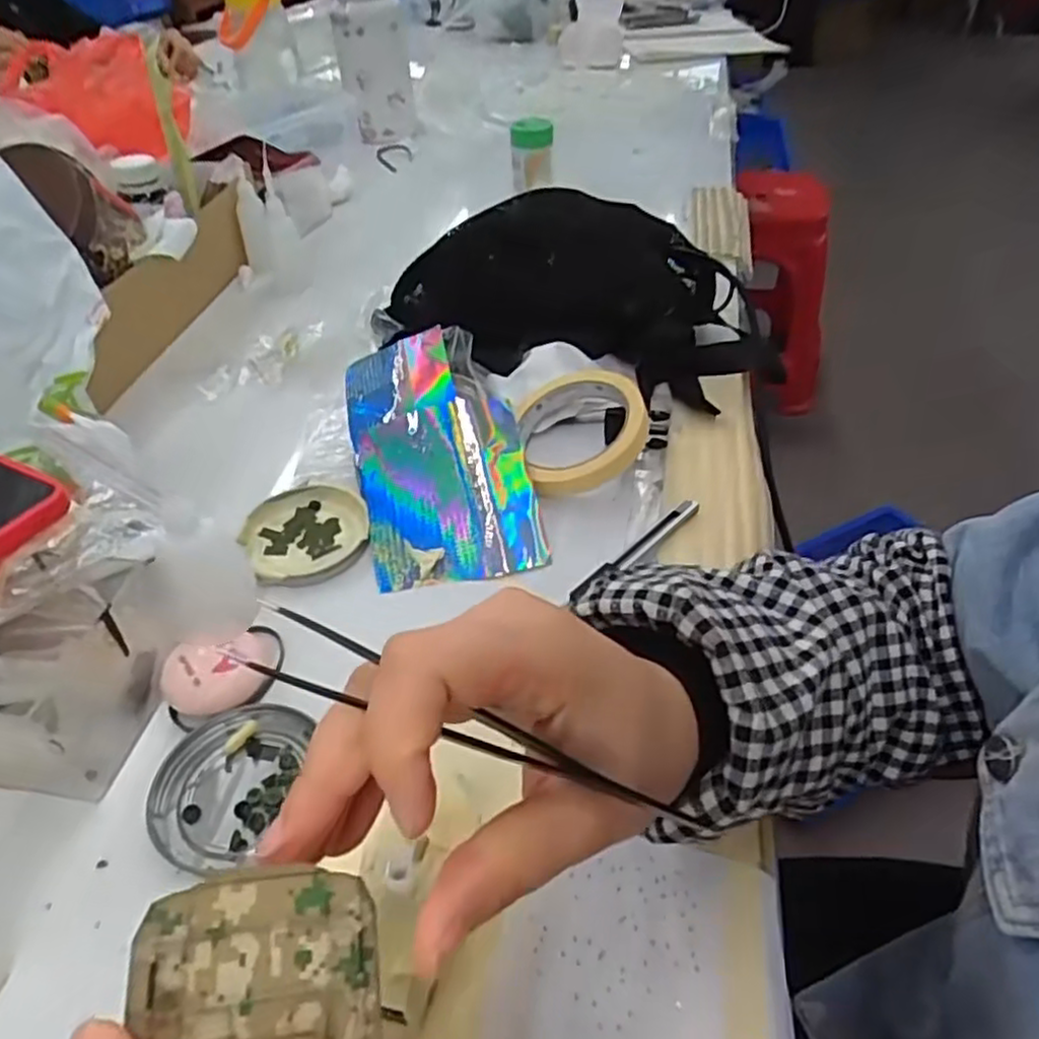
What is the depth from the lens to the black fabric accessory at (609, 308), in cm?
60.0
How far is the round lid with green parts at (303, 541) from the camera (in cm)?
45.8
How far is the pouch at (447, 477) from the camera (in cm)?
47.4
